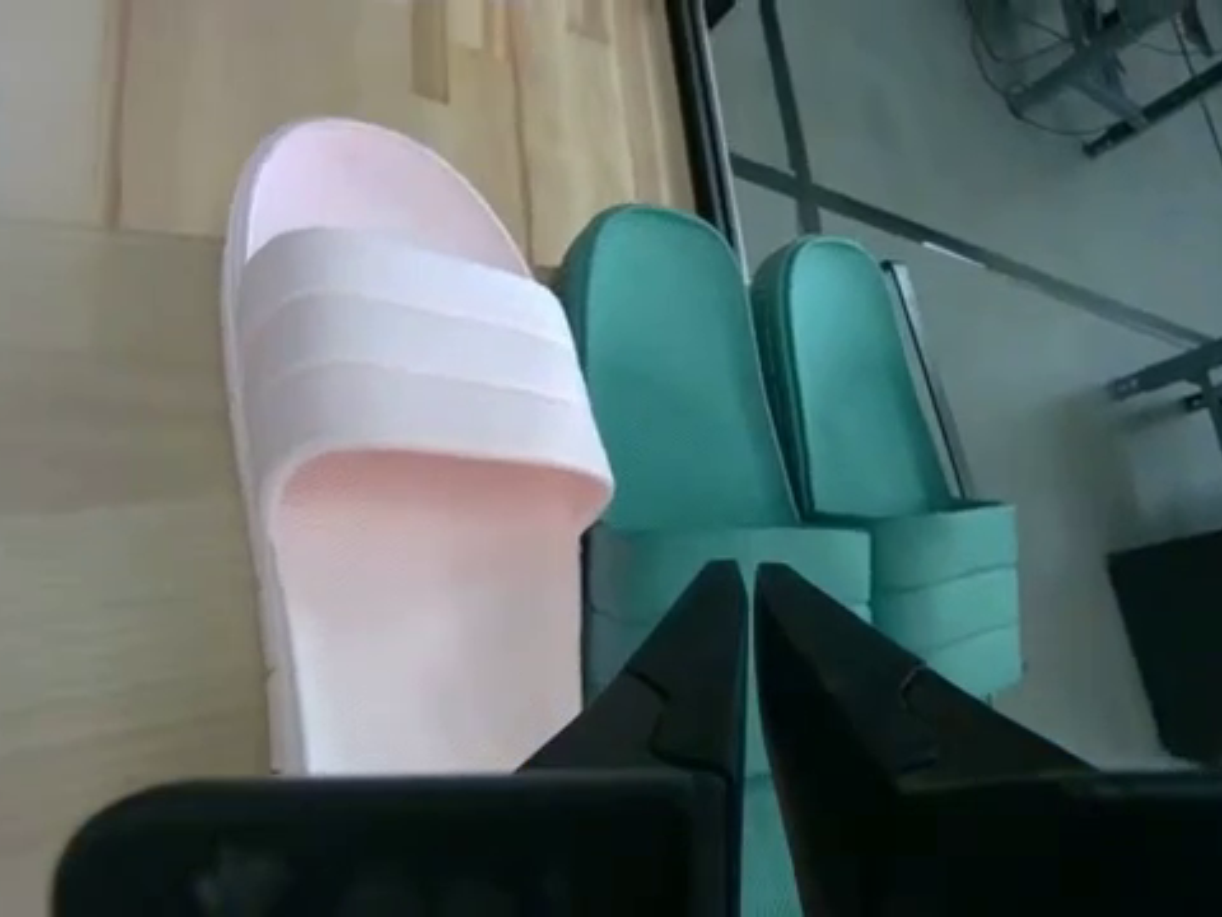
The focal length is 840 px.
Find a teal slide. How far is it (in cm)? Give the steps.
Position in the image: (859, 447)
Edge pixels: (768, 260), (1004, 685)
Size in pixels = √((1004 − 768)² + (685 − 260)²) = 486 px
Physical size ≈ 19.6 cm
Depth = focal length × physical size / size in pixels = 840 × 19.6 / 486 = 33.9 cm
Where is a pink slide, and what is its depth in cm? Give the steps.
Position in the image: (418, 447)
Edge pixels: (240, 466), (591, 423)
Size in pixels = √((591 − 240)² + (466 − 423)²) = 354 px
Physical size ≈ 9.1 cm
Depth = focal length × physical size / size in pixels = 840 × 9.1 / 354 = 21.6 cm
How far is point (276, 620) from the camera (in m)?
0.21
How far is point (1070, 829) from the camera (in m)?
0.04
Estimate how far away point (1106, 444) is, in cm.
273.3
